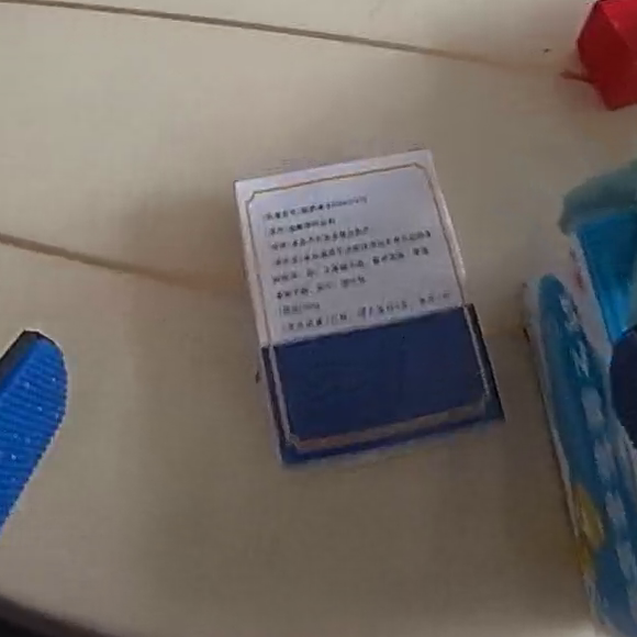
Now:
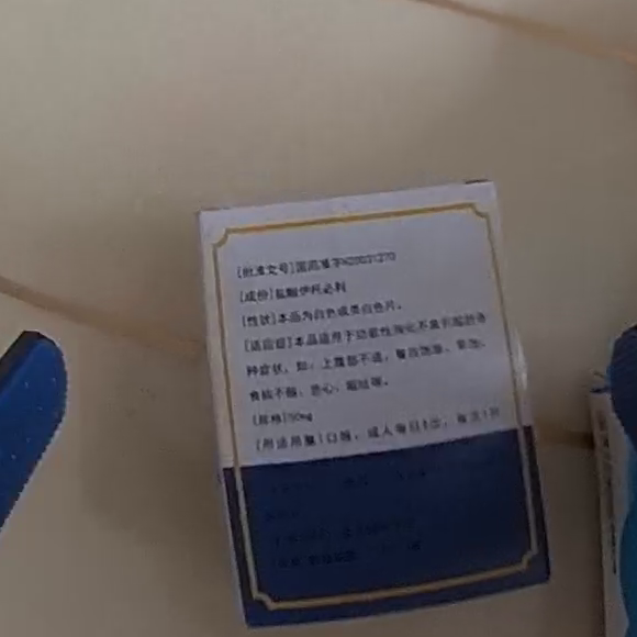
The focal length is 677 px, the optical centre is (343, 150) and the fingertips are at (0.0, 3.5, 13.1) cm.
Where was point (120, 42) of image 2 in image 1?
[161, 88]
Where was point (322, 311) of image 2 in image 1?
[321, 237]
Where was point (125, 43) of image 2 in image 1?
[165, 88]
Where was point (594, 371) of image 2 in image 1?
[522, 283]
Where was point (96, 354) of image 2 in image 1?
[164, 298]
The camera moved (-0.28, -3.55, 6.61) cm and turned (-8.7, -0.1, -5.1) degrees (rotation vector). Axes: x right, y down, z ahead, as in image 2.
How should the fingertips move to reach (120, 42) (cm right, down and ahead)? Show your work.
In image 1: (161, 88)
Lens distortion: small
Without the rotation = (161, 88) rotated by (8.7, 0.1, 5.1) degrees = (168, -34)
Parallax in y = -34 - 42 = -76 px
Pixels from centre = -34 - 150 = -184 px
Depth = (focal length * move down - pixels from centre * move ahead) / parallax = (677 * (-3.55) - (-184) * 6.61) / (-76) = (-2403.35 - (-1216.24)) / (-76) = -1187.11 / (-76) = 15.6 cm
Right of the camera: about -5.4 cm
Down from the camera: about -2.6 cm
Offset = (right, down, depth) - fingertips = (-5.4, -2.6, 15.6) - (0.0, 3.5, 13.1) = (-5.4, -6.1, 2.5) cm
Between the fingers? no
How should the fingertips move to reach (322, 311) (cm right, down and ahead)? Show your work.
In image 1: (321, 237)
Lens distortion: small
Without the rotation = (321, 237) rotated by (8.7, 0.1, 5.1) degrees = (319, 132)
Parallax in y = 132 - 311 = -179 px
Pixels from centre = 132 - 150 = -18 px
Depth = (focal length * move down - pixels from centre * move ahead) / parallax = (677 * (-3.55) - (-18) * 6.61) / (-179) = (-2403.35 - (-118.98)) / (-179) = -2284.37 / (-179) = 12.8 cm
Right of the camera = (x - centre x) * depth / focal length = (322 - 343) * 12.8 / 677 = -0.4 cm
Down from the camera = (y - centre y) * depth / focal length = (311 - 150) * 12.8 / 677 = 3.0 cm
Offset = (right, down, depth) - fingertips = (-0.4, 3.0, 12.8) - (0.0, 3.5, 13.1) = (-0.4, -0.5, -0.3) cm
Between the fingers? yes
